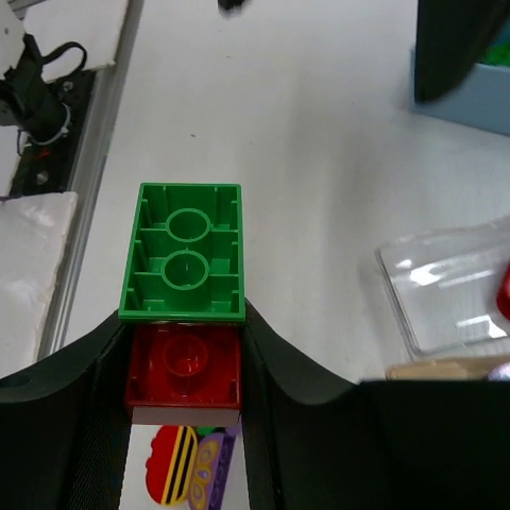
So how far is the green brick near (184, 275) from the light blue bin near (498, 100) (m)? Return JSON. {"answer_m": 0.331}
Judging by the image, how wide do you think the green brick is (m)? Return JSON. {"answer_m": 0.032}
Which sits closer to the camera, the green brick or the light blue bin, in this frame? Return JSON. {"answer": "green brick"}
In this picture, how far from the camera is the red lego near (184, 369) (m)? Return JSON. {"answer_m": 0.113}
